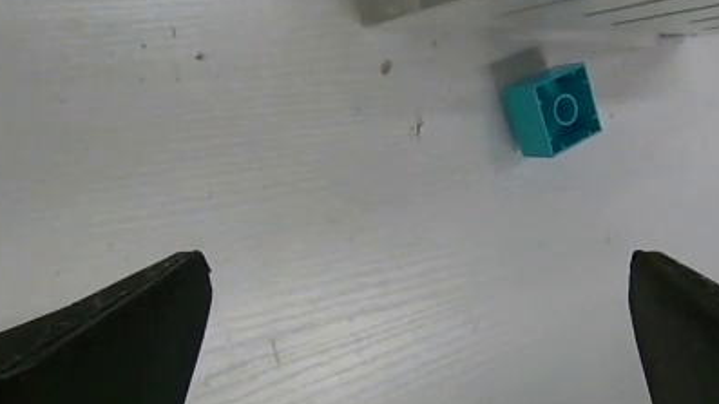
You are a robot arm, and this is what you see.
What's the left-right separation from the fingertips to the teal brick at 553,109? My estimate is 2.1 inches to the right.
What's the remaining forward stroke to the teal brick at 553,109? Close to 5.1 inches.
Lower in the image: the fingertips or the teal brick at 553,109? In the image, the fingertips appear lower than the teal brick at 553,109.
